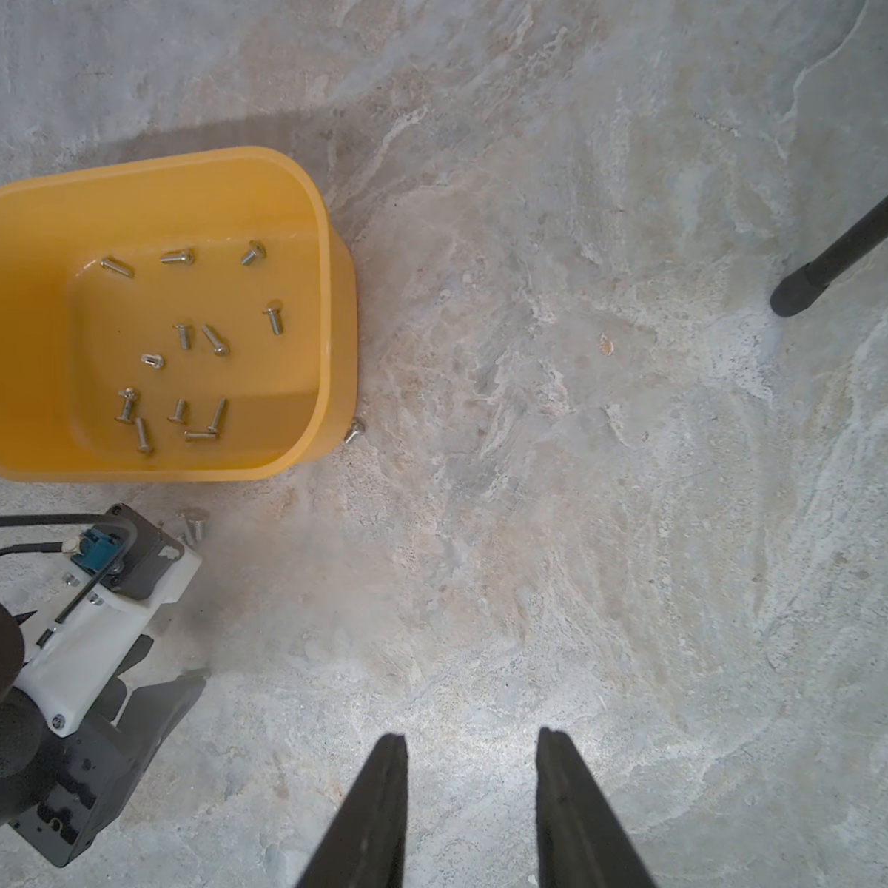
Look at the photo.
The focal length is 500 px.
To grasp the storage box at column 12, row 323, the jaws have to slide left.
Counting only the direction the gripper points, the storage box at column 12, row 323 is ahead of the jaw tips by 27 centimetres.
